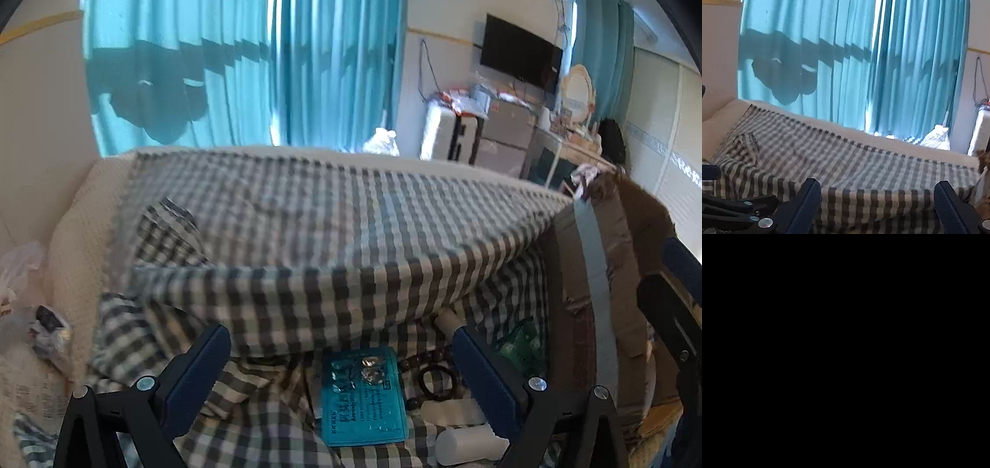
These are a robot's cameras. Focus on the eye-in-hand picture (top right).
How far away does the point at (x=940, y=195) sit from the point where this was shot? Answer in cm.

10.0 centimetres.

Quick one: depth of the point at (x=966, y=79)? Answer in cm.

173.9 centimetres.

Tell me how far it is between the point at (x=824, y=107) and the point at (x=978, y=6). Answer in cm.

173.4 centimetres.

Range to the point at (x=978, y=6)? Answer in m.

1.503 metres.

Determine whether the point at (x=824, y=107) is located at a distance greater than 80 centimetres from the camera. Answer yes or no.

Yes.

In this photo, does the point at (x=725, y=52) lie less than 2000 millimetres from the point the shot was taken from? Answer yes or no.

Yes.

